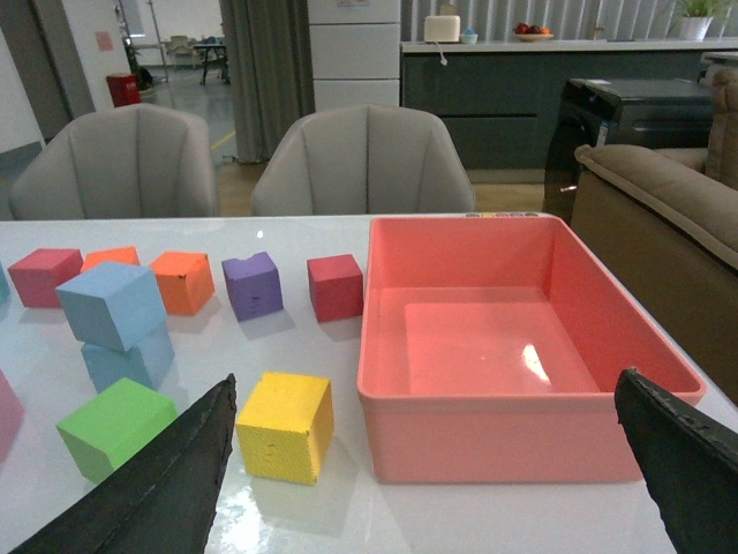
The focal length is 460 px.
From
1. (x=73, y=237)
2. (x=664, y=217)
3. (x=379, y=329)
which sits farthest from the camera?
(x=664, y=217)

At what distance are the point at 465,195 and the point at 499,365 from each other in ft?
1.84

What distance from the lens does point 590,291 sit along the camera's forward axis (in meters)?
0.49

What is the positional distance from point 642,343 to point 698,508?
0.36 metres

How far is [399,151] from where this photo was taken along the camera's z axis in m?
1.03

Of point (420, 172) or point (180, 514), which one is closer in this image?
point (180, 514)

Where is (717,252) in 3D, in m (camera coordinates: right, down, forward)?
(0.761, -0.066, 0.993)

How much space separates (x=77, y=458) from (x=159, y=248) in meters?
0.47

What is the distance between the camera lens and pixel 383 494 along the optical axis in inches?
14.58

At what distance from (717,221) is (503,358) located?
84.3 centimetres

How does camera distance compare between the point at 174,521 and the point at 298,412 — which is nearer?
the point at 174,521

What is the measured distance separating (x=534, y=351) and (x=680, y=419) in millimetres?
459

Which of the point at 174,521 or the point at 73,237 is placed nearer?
the point at 174,521

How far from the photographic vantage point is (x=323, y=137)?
40.21 inches

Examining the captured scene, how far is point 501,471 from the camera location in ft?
1.19

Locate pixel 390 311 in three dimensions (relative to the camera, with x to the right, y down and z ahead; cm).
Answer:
(2.7, 3.7, 59.4)

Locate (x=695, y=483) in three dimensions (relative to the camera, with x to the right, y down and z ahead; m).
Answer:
(0.055, 0.034, 0.077)

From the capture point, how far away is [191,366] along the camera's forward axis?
1.678 ft

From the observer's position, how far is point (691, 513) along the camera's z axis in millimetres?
79

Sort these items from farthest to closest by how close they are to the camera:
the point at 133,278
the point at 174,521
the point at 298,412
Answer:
the point at 133,278
the point at 298,412
the point at 174,521

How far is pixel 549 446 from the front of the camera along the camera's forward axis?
0.34 metres

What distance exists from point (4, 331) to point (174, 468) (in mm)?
662

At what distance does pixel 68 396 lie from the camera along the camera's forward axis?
47.4 centimetres
